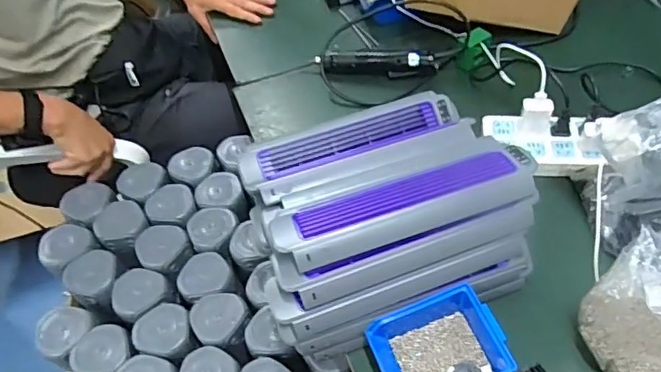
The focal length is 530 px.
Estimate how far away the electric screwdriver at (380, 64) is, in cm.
89.1
